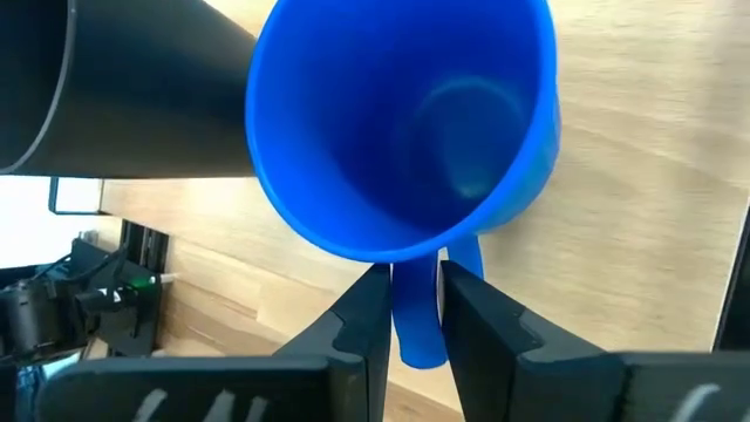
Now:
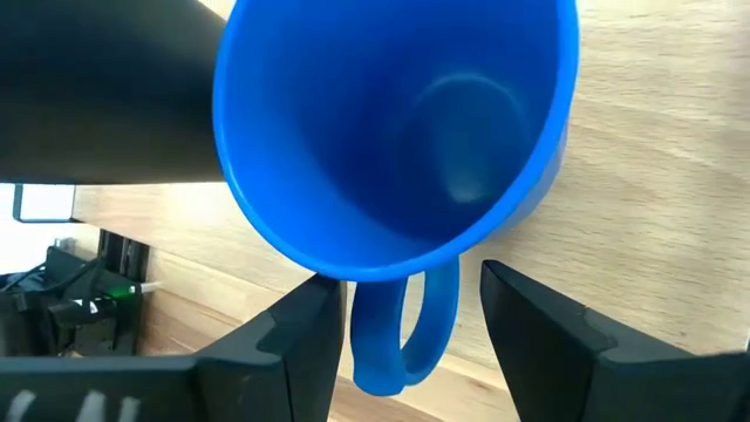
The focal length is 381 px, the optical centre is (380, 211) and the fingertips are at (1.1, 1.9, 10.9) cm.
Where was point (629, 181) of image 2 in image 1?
[615, 177]
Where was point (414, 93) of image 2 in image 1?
[419, 98]
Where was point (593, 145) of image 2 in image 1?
[582, 145]
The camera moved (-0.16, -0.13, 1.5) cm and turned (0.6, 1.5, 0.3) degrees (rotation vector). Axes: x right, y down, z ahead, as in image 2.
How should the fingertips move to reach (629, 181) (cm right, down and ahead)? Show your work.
Same point in image 1: (615, 177)
Lens distortion: small
With the camera's turn undone = (615, 177) rotated by (-0.6, -1.5, -0.3) degrees = (601, 180)
Parallax in x = 601 - 629 = -28 px
Pixels from centre = 601 - 380 = 221 px
Depth = (focal length * move right - pixels from centre * move ahead) / parallax = (381 * (-0.16) - 221 * 1.5) / (-28) = (-60.96 - 331.5) / (-28) = -392.46 / (-28) = 14.0 cm
Right of the camera = (x - centre x) * depth / focal length = (629 - 380) * 14.0 / 381 = 9.1 cm
Down from the camera = (y - centre y) * depth / focal length = (181 - 211) * 14.0 / 381 = -1.1 cm
Offset = (right, down, depth) - fingertips = (9.1, -1.1, 14.0) - (1.1, 1.9, 10.9) = (8.0, -3.0, 3.1) cm
Between the fingers? no
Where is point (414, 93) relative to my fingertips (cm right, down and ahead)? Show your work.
Same point in image 1: (419, 98)
Lens distortion: small
With the camera's turn undone = (419, 98) rotated by (-0.6, -1.5, -0.3) degrees = (408, 102)
Parallax in y = 102 - 93 = 9 px, too small to triangulate
Estimated depth ~ 14.6 cm
Right of the camera = (x - centre x) * depth / focal length = (414 - 380) * 14.6 / 381 = 1.3 cm
Down from the camera = (y - centre y) * depth / focal length = (93 - 211) * 14.6 / 381 = -4.5 cm
Offset = (right, down, depth) - fingertips = (1.3, -4.5, 14.6) - (1.1, 1.9, 10.9) = (0.2, -6.4, 3.7) cm
Between the fingers? no
